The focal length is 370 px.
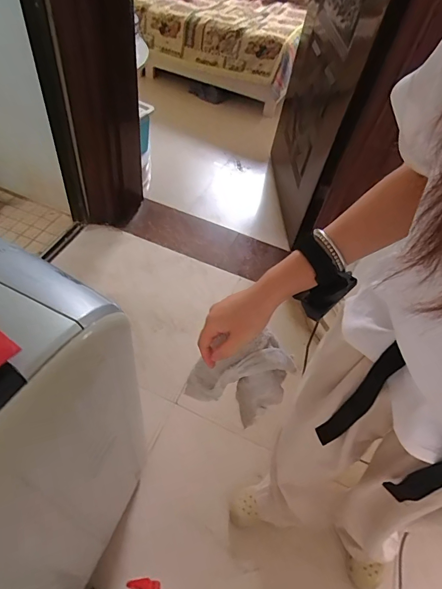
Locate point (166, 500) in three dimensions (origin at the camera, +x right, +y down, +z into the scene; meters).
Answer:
(-0.167, 0.630, 1.136)

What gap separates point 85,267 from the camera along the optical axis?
151.5cm

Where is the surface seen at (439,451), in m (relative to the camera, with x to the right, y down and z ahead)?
(0.244, 0.175, 0.430)

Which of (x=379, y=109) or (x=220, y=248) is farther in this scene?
(x=220, y=248)

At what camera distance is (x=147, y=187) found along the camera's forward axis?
2.097 m

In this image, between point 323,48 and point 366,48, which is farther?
point 323,48

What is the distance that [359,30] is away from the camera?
4.407 ft

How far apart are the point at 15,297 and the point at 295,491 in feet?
2.857

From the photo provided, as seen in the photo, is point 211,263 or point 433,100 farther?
point 211,263

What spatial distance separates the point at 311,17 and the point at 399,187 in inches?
85.02

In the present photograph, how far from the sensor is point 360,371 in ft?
1.781

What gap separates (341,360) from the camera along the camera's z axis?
0.579m

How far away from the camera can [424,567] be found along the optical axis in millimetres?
1118

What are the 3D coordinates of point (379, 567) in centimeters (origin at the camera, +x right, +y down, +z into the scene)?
(42.8, 74.4, 104.3)

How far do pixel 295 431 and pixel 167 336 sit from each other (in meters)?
0.812

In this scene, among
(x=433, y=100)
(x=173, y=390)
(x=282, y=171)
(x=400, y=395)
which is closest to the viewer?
(x=433, y=100)

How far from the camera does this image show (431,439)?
0.425m

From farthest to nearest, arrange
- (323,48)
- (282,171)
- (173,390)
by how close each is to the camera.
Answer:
(282,171)
(323,48)
(173,390)

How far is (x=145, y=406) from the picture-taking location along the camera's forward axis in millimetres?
1253

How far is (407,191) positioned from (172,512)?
111.5cm

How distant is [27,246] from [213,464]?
1308 millimetres

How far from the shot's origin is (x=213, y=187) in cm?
205.0

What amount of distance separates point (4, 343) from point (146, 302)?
3.836 feet
